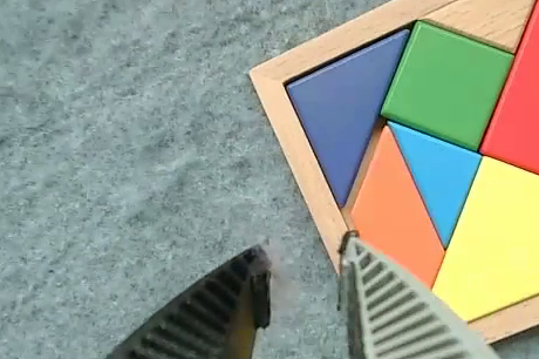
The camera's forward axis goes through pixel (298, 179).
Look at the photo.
(1) Report the vector from the camera to the green square as three numbers in centimetres, with axes x right, y down, z forward.
Solution: 5.3, -3.5, 18.2
(2) Please state where the yellow triangle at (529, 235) is relative to the camera as three numbers (x, y, z) in centimetres, using axes x right, y down, z forward.
Solution: 7.7, 1.8, 17.8
